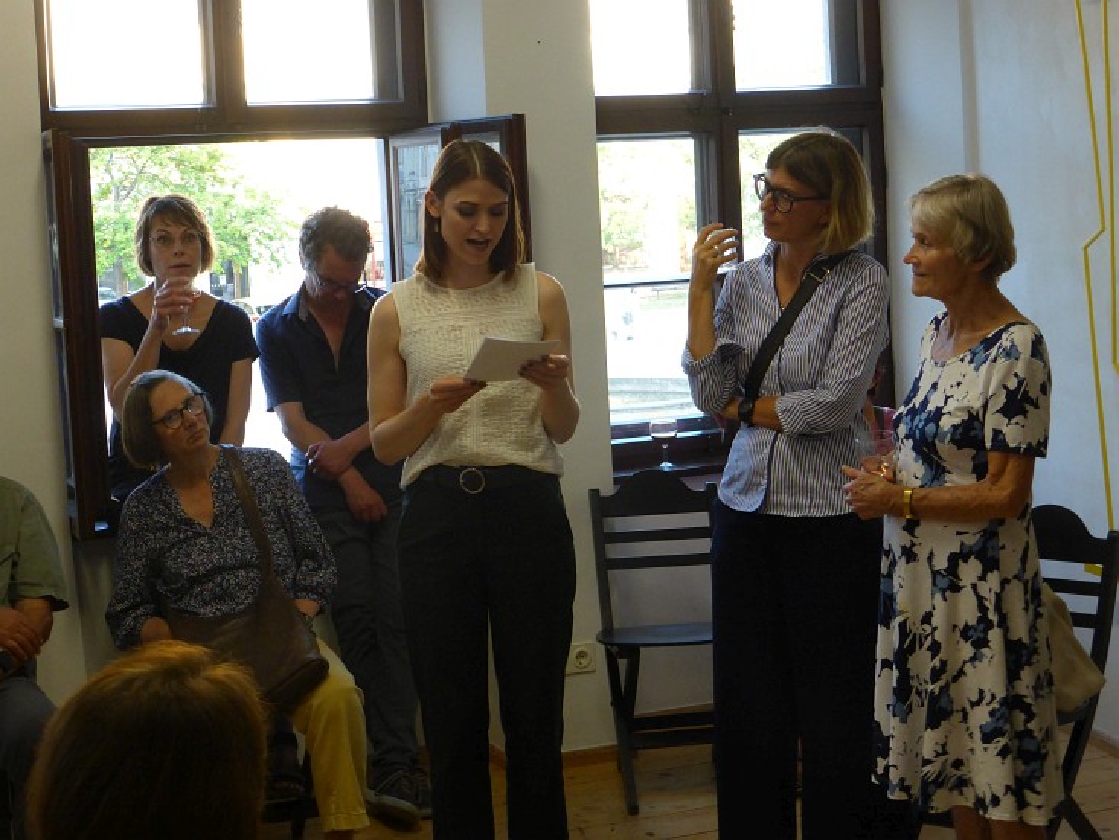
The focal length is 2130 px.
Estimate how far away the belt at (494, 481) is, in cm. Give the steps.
Opposite edges: (414, 481), (558, 480)
Real size ≈ 28.0 cm
Apparent size = √((558 - 414)² + (481 - 480)²) = 144 px
Depth = focal length × real size / apparent size = 2130 × 28.0 / 144 = 414.2 cm
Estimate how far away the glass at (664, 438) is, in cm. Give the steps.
Opposite edges: (663, 419), (663, 470)
Real size ≈ 15.5 cm
Apparent size = 470 - 419 = 51 px
Depth = focal length × real size / apparent size = 2130 × 15.5 / 51 = 647.4 cm
